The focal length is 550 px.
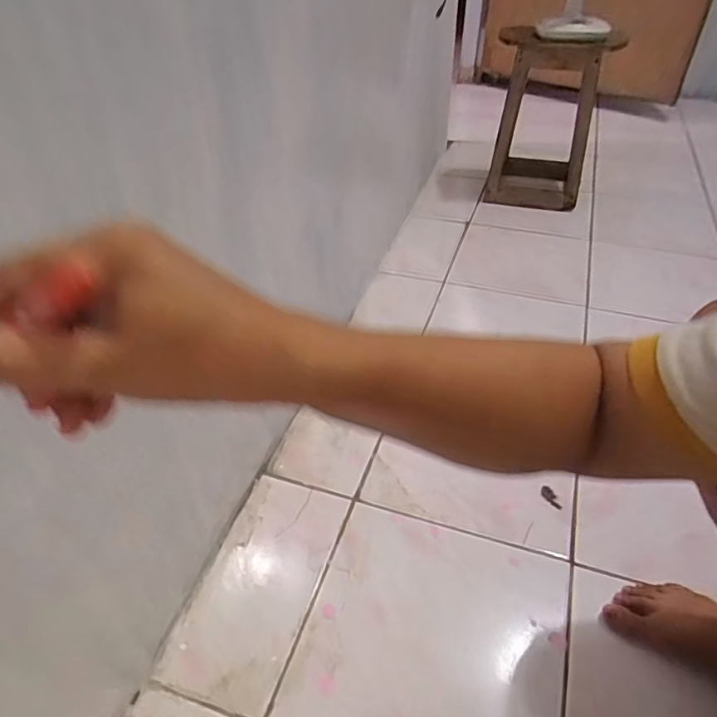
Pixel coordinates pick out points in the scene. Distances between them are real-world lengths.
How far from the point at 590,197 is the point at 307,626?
1.43 metres

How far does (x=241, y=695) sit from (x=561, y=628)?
37.9cm

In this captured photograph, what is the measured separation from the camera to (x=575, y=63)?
131.5 cm

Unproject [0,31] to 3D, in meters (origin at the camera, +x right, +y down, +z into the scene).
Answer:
(-0.204, -0.186, 0.316)

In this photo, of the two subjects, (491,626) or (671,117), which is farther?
(671,117)

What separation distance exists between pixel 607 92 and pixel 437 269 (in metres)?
1.39

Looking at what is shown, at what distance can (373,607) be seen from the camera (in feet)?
2.24

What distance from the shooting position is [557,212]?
1468mm

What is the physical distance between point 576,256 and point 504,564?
932 mm

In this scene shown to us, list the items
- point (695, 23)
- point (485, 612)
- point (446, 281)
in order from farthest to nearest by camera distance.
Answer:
point (695, 23) → point (446, 281) → point (485, 612)

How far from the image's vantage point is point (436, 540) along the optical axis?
746 millimetres

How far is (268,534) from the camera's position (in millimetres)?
752

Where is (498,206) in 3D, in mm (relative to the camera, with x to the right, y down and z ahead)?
(373, -406, 1475)

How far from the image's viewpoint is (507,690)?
0.63m

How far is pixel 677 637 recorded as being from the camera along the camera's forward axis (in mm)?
630

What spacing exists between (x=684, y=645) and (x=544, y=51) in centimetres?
123.4

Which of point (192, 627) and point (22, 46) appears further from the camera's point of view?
point (192, 627)

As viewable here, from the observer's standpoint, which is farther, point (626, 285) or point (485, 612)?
point (626, 285)

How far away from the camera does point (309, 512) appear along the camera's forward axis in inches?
30.60

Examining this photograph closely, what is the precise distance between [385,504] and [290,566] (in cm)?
15.9

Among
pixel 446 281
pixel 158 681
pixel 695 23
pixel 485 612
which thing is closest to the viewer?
pixel 158 681

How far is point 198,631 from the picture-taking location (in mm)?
660

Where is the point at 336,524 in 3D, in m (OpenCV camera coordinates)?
(-0.030, 0.228, 0.761)
